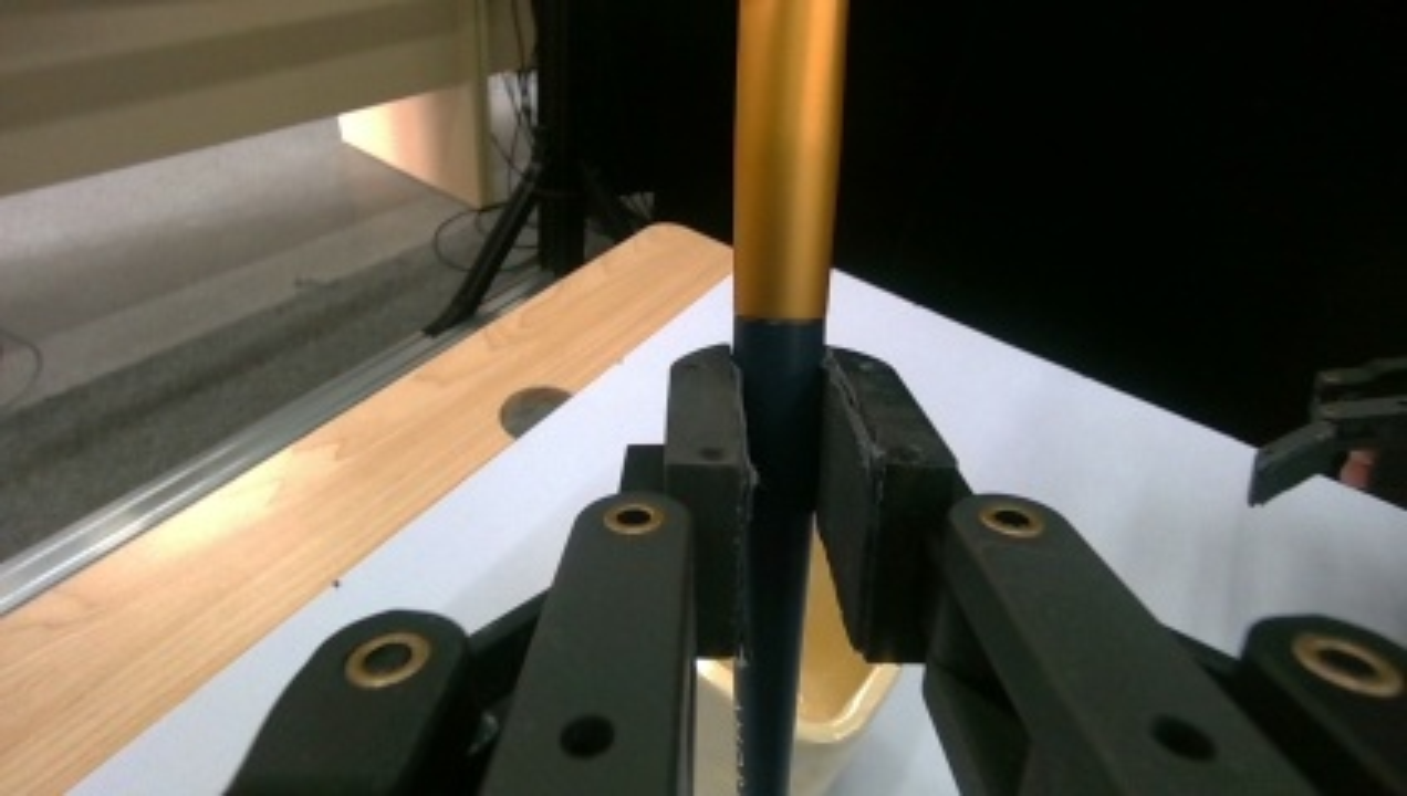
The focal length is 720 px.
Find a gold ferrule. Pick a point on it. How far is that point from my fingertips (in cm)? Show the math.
Where the fingertips would meet: at (768, 439), depth ≈ 11.2 cm
Gold ferrule: at (768, 58), depth ≈ 8.8 cm
Ahead = object depth − fingertip depth = 8.8 − 11.2 = -2.4 cm
Right of the fingertips ≈ -0.2 cm
Down from the fingertips ≈ -4.8 cm
Distance = √(ahead² + right² + down²) = √((-2.4)² + (-0.2)² + (-4.8)²) = 5.4 cm
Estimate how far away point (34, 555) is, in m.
1.002
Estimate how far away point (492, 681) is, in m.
0.068
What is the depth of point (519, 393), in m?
0.437
